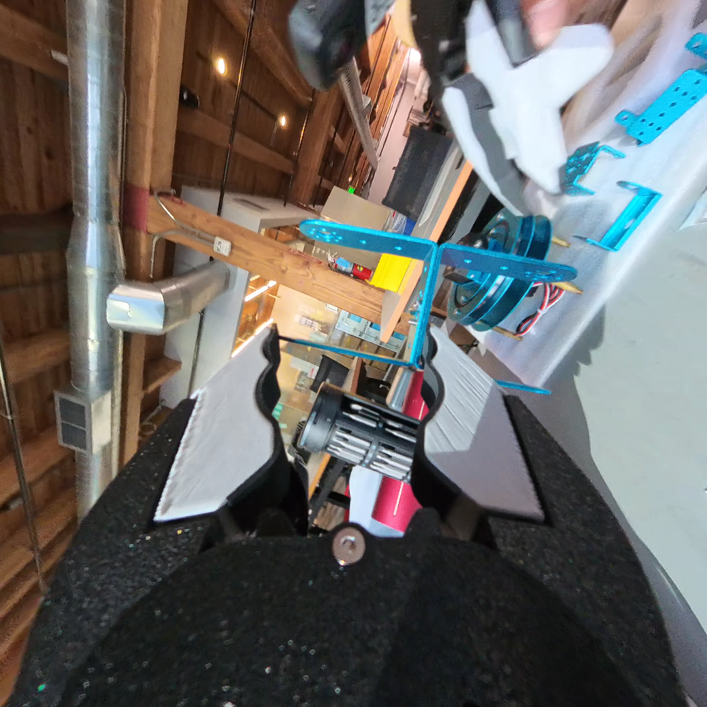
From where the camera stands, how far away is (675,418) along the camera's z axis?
157 millimetres

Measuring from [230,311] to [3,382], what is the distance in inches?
103.04

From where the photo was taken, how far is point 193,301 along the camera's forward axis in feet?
9.86

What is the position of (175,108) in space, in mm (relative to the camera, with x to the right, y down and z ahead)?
(-1390, -1909, 2311)

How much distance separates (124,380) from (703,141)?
408.2cm

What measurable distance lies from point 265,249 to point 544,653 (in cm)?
271.6

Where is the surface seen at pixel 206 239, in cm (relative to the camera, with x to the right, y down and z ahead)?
(-123.8, -95.7, 249.0)

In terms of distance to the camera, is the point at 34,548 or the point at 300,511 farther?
the point at 34,548

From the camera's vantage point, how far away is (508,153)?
19.9cm

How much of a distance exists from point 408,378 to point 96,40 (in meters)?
2.69

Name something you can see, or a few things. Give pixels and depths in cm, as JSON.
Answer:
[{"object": "blue bracket", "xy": [424, 307], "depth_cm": 13.8}]

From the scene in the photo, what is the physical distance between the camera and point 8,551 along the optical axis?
3.13 meters

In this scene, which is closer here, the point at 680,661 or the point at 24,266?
the point at 680,661

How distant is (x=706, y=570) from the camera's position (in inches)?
4.96

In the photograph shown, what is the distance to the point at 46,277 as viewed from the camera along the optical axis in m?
2.54

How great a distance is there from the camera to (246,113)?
4.41m

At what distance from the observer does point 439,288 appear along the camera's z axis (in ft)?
4.47

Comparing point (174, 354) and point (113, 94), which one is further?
point (174, 354)
